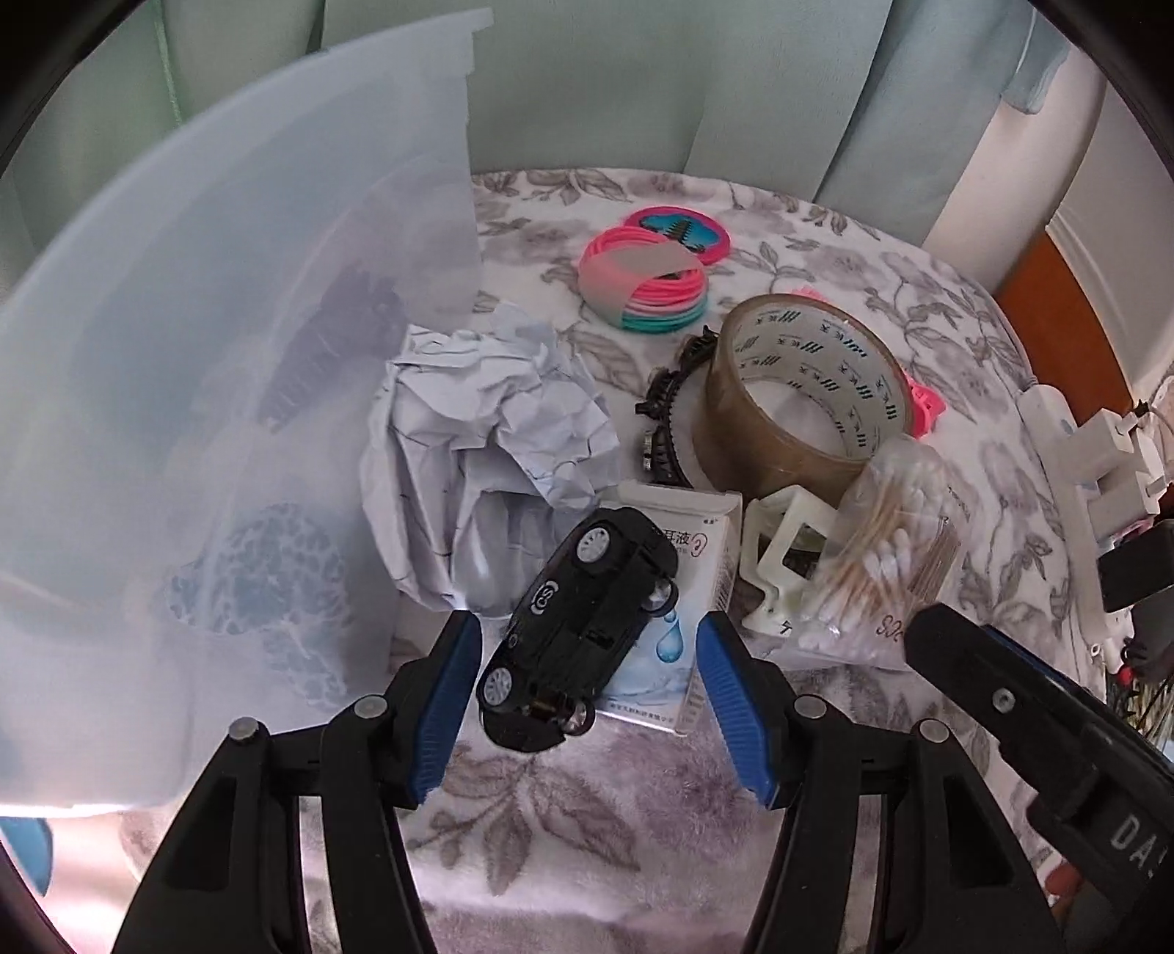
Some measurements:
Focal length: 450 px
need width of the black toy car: about 32 mm
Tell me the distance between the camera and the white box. about 120 mm
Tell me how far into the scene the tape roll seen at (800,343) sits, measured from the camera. about 181 mm
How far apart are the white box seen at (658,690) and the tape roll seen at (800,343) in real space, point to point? about 162 mm
